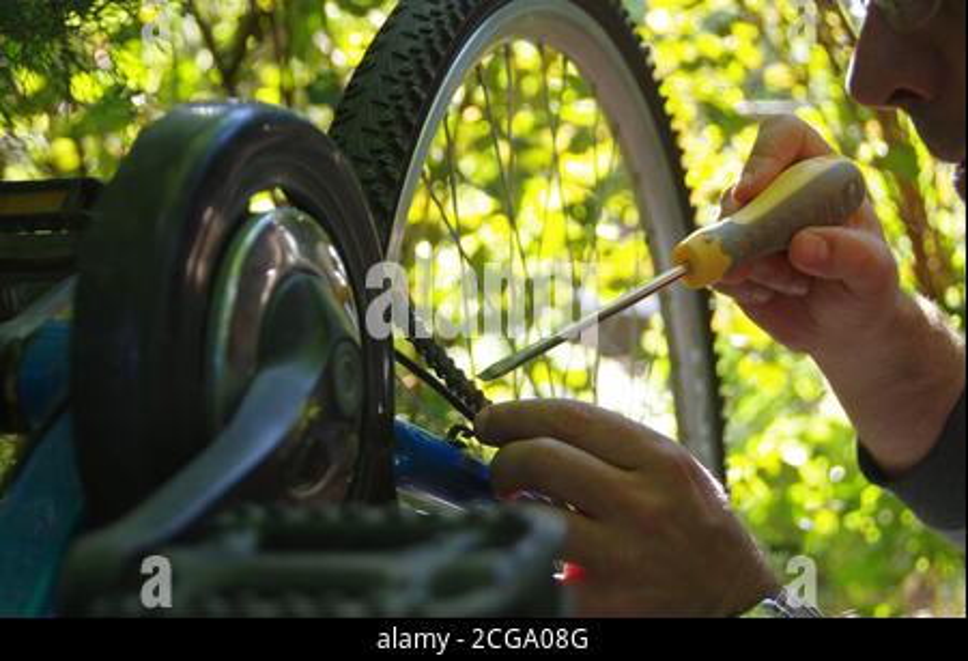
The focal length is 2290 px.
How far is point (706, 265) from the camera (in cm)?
88.2
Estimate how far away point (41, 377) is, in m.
0.739
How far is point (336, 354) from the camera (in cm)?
72.7
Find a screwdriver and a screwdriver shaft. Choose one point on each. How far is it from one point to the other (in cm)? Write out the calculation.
Screwdriver: pixel (732, 242), depth ≈ 87.8 cm
Screwdriver shaft: pixel (584, 326), depth ≈ 92.7 cm
Difference in the image plane ≈ 6.3 cm
Depth difference = 92.7 − 87.8 = 4.9 cm
Distance = √(difference in the image plane² + depth difference²) = √(6.3² + 4.9²) = 8.0 cm
